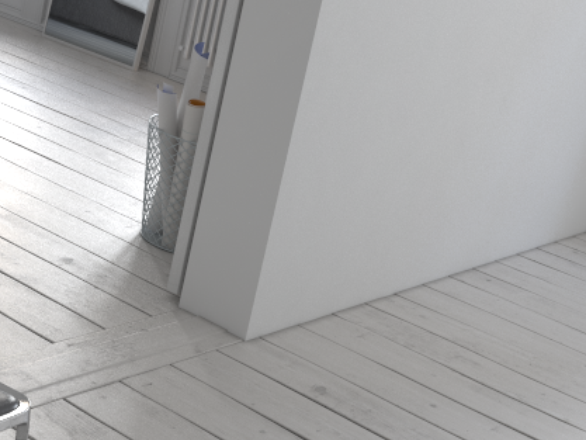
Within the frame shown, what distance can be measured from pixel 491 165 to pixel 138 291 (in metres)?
1.33

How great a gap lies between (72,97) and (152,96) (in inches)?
19.0

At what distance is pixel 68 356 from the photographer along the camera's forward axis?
2842 mm

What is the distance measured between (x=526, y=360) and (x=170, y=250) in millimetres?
1055

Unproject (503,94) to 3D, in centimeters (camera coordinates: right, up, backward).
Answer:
(67, 40, -397)

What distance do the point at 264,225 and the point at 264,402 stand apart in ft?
1.52

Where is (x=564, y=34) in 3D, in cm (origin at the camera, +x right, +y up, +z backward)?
(91, 63, -420)

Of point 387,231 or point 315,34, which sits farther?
point 387,231

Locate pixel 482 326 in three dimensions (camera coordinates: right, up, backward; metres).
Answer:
(0.55, -0.31, -3.69)

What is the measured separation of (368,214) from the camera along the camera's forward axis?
11.5ft

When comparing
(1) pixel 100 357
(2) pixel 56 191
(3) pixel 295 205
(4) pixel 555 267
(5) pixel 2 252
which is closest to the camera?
(1) pixel 100 357

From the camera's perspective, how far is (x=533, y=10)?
3.94 metres

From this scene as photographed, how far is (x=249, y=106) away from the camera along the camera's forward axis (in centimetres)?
309

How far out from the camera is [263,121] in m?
3.07

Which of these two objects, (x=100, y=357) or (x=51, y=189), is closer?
(x=100, y=357)

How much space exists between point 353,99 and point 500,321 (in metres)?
0.95

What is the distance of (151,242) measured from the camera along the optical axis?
146 inches

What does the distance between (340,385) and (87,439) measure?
0.75 meters

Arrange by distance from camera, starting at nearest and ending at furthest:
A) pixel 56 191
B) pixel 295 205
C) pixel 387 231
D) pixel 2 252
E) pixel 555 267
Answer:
1. pixel 295 205
2. pixel 2 252
3. pixel 387 231
4. pixel 56 191
5. pixel 555 267

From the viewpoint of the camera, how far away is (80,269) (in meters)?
3.39

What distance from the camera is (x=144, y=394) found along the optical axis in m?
2.77

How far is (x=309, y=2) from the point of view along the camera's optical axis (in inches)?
116

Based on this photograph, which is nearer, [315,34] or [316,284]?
[315,34]
